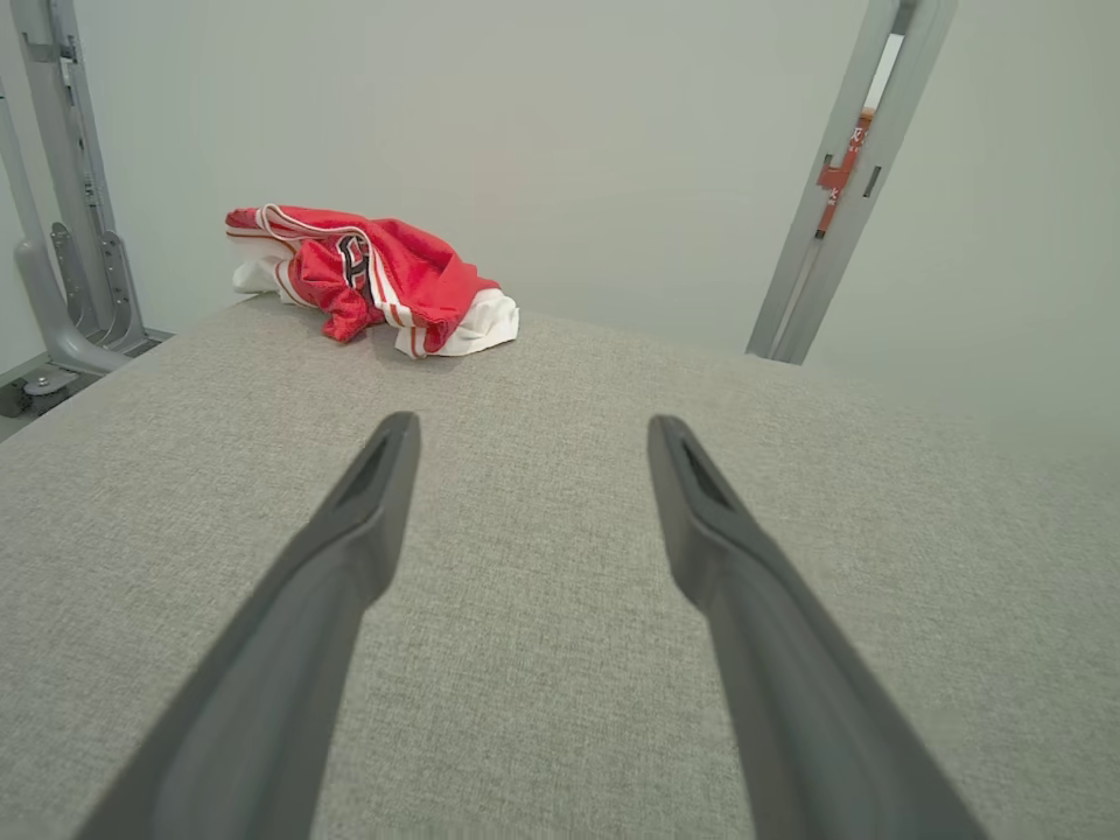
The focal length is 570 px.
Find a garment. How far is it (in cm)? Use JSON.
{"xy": [356, 266], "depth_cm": 40.1}
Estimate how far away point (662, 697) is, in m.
0.205
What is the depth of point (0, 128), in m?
0.692
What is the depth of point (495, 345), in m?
0.417
